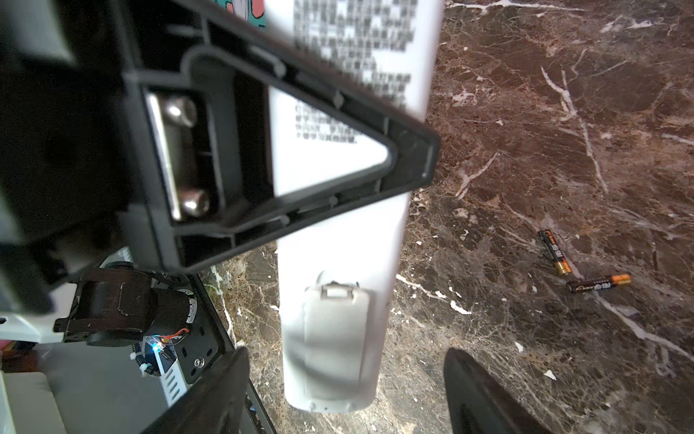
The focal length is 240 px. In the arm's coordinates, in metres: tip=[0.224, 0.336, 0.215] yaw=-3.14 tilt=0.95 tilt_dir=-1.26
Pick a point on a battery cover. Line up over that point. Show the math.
Battery cover: pixel (334, 330)
Where the gripper would land: (352, 361)
Error right in the image ≈ -0.003 m
Error up in the image ≈ 0.011 m
Image right, in the arm's axes = (cos(yaw), sin(yaw)) = (cos(-3.14), sin(-3.14)) = (-1.000, -0.002)
Image up, in the arm's axes = (-sin(yaw), cos(yaw)) = (0.002, -1.000)
Move = error right · image right + error up · image up = -0.003 · (-1.000, -0.002) + 0.011 · (0.002, -1.000) = (0.003, -0.011) m
New position = tip + move = (0.224, 0.336) + (0.003, -0.011) = (0.227, 0.325) m
Distance to move = √(0.003² + (-0.011)²) = 0.011 m
Already lined up (within 0.02 m)? 0.011 < 0.02, so yes
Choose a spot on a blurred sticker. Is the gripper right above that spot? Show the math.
Blurred sticker: pixel (376, 75)
Where the gripper would land: (352, 361)
Error right in the image ≈ 0.033 m
Error up in the image ≈ 0.070 m
Image right, in the arm's axes = (cos(yaw), sin(yaw)) = (cos(-3.14), sin(-3.14)) = (-1.000, -0.002)
Image up, in the arm's axes = (-sin(yaw), cos(yaw)) = (0.002, -1.000)
Move = error right · image right + error up · image up = 0.033 · (-1.000, -0.002) + 0.070 · (0.002, -1.000) = (-0.033, -0.070) m
New position = tip + move = (0.224, 0.336) + (-0.033, -0.070) = (0.191, 0.266) m
Distance to move = √((-0.033)² + (-0.070)²) = 0.077 m
Lined up (within 0.02 m)? 0.077 ≥ 0.02, so no
